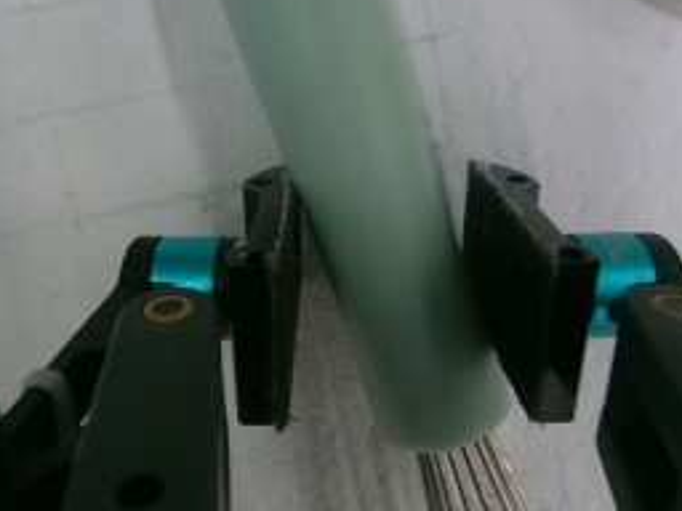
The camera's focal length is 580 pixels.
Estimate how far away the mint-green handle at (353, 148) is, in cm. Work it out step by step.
Real span: about 2.0 cm
Opposite edges: (292, 169), (421, 126)
Span in the image = sqrt((421 - 292)^2 + (169 - 126)^2) = 136 px
Depth = focal length * real span / span in the image = 580 * 2.0 / 136 = 8.5 cm
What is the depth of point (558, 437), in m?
0.11
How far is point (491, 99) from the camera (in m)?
0.11
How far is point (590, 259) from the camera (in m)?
0.07
